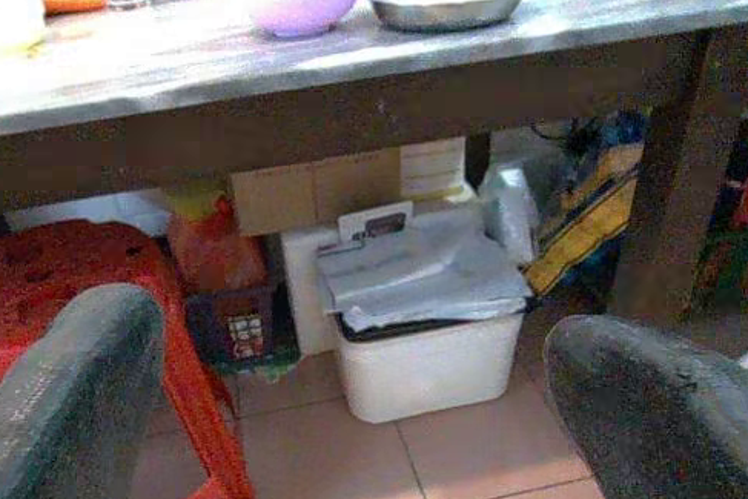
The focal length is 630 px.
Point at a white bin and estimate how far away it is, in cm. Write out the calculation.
Pixel: (403, 376)
Opposite edges: (342, 376), (512, 362)
Size in pixels = sqrt((512 - 342)**2 + (376 - 362)**2) = 171 px
Real size ~ 30.0 cm
Distance from the camera = focal length * real size / size in pixels = 630 * 30.0 / 171 = 110.5 cm
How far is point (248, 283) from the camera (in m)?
1.21
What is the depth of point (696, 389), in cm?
7.3
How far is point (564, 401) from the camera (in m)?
0.10
